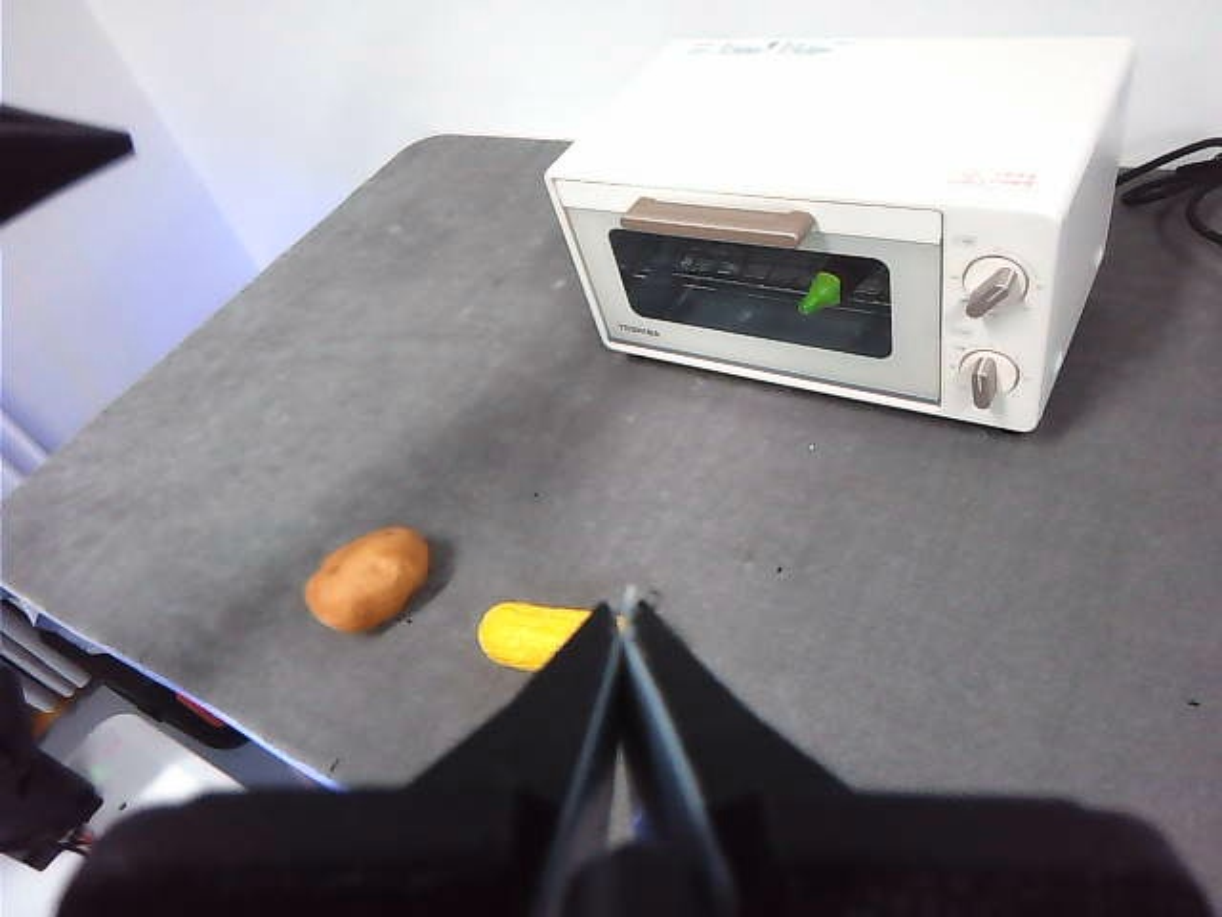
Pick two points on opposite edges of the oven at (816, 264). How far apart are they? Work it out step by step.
Real size ≈ 25.9 cm
Endpoints: (798, 387), (851, 43)
Apparent size = √((851 − 798)² + (387 − 43)²) = 348 px
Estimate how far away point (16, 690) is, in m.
0.535
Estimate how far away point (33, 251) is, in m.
1.405
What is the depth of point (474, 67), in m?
1.098
